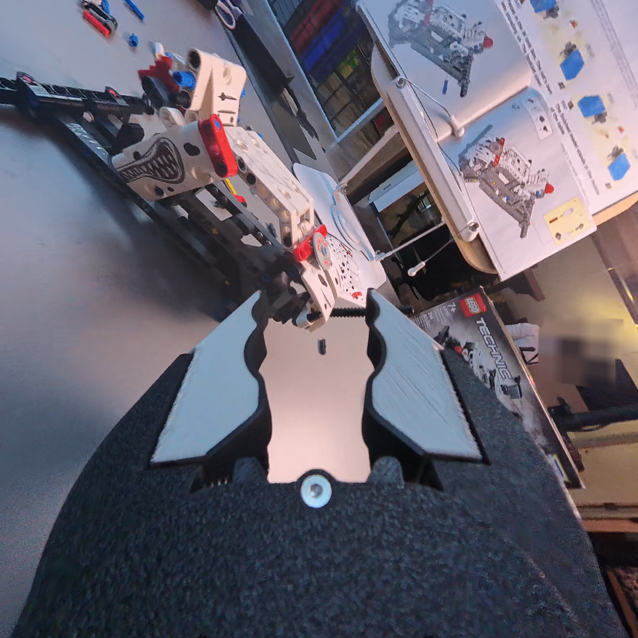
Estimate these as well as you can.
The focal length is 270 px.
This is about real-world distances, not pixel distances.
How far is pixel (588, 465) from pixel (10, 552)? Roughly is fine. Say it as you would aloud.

sixteen feet

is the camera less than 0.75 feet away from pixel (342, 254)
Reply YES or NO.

NO

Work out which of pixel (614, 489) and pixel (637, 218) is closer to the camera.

pixel (637, 218)

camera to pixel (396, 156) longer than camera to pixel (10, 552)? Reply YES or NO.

YES

